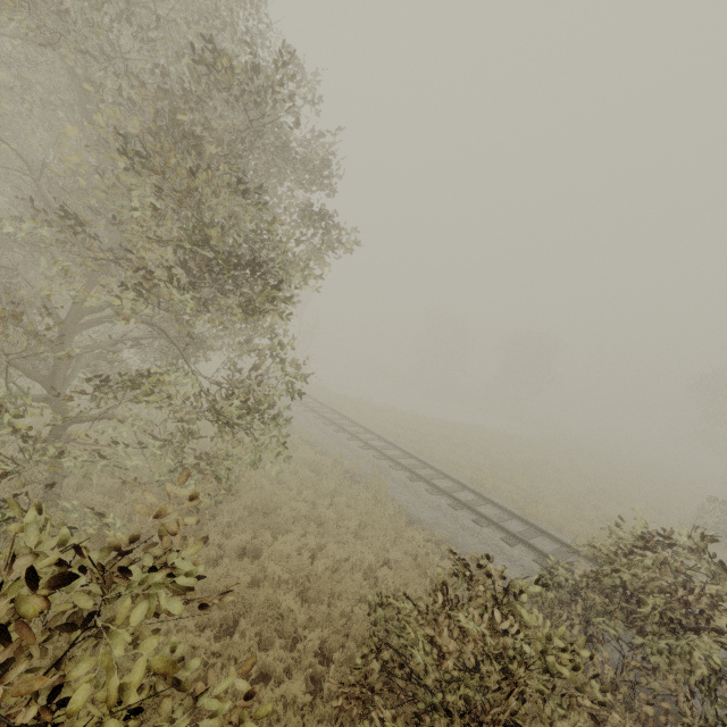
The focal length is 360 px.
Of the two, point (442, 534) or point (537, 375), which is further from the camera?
point (537, 375)

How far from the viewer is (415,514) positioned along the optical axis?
11.5m

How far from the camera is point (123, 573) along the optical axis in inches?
98.7

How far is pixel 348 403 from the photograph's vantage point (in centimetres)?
2623

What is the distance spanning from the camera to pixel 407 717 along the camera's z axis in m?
5.41

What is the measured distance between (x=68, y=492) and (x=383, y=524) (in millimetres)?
7892

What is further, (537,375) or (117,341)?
(537,375)

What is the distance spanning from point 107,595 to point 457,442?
71.9 ft

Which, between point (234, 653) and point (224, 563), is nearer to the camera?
point (234, 653)

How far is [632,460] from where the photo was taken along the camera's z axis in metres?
32.9

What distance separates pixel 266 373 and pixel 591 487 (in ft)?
69.6

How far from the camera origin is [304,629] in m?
6.46

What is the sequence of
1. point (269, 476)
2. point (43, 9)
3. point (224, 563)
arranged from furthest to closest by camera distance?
1. point (269, 476)
2. point (224, 563)
3. point (43, 9)

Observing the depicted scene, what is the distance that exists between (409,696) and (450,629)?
146cm

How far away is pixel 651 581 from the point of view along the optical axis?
18.7ft

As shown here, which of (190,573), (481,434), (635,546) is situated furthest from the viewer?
(481,434)

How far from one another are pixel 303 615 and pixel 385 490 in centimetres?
622

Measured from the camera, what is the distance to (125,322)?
526 centimetres

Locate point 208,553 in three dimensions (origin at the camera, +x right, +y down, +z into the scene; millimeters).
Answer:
(-3233, 3967, 7578)

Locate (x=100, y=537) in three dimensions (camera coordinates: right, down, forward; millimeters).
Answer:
(-5084, 3371, 7027)

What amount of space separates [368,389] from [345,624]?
3276cm

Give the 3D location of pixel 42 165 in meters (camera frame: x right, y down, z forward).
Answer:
(-5.43, -3.35, 6.15)
